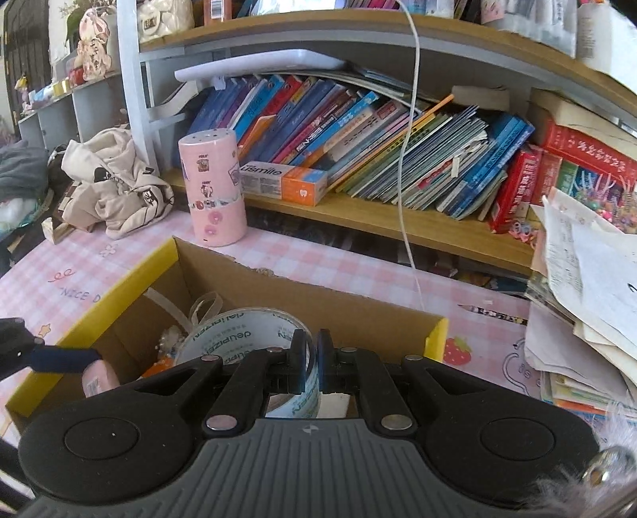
Question: The point at column 243, row 146 is how far from the camera (mm)? No need to be exact. Just the number.
Answer: 498

Question: The point at column 483, row 202 closer than 200 millimeters to the lens?
Answer: no

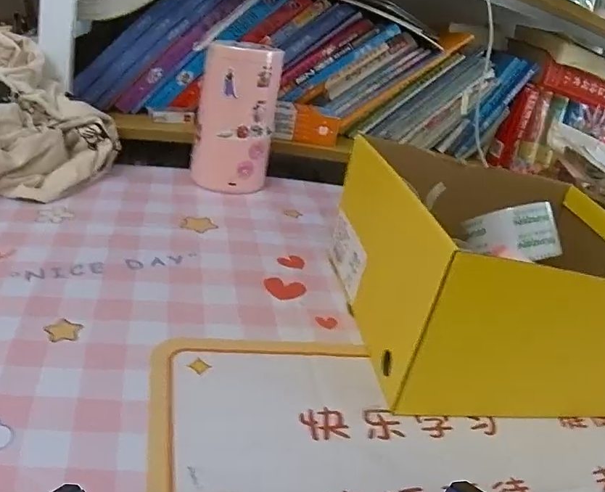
Question: The point at column 579, row 404 is how far from the camera (mm)? No need to be exact. Just the number.
Answer: 358

Question: The point at column 307, row 399 closer than 200 millimeters to the lens?
Answer: no

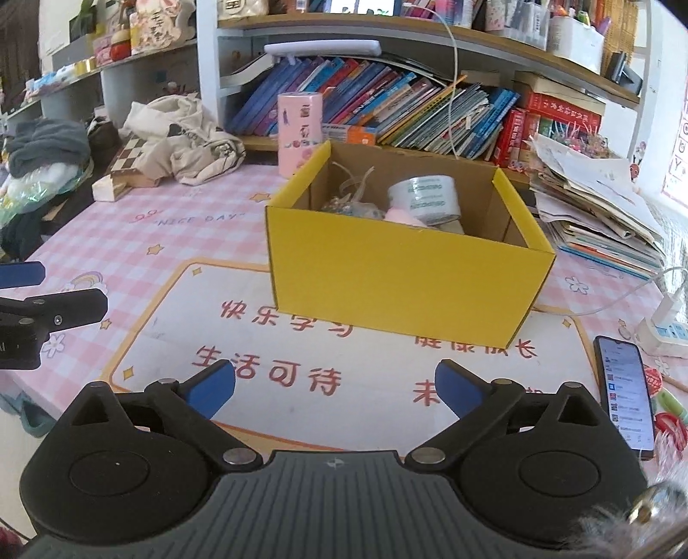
Question: The point at column 419, row 112 is how far from the camera (mm)? No need to be exact. Just the number.
Answer: 598

Question: The point at column 317, row 336 closer than 500 millimeters to the lens?
Answer: yes

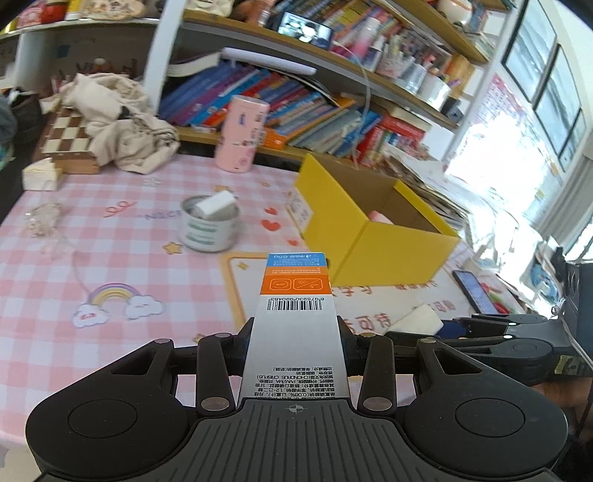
Question: The point at column 91, row 127 is how far from the camera (mm)? No need to be exact. Just the number.
Answer: 354

Question: The point at column 393, row 188 closer than 1000 millimeters to the lens?
Answer: yes

